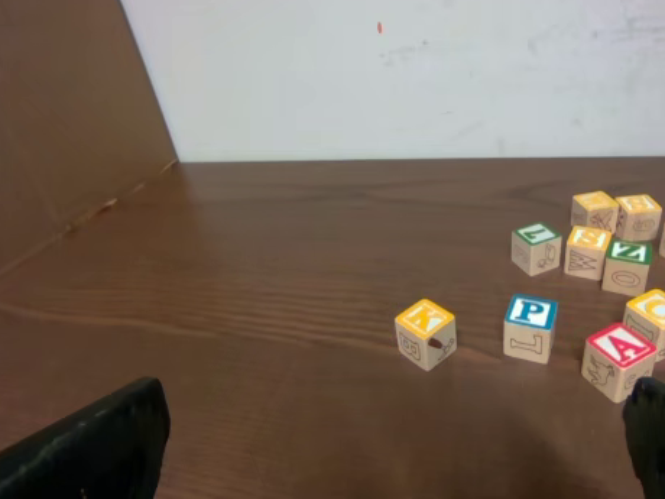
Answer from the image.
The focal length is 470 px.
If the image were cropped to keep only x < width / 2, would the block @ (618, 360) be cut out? yes
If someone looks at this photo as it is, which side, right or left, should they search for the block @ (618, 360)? right
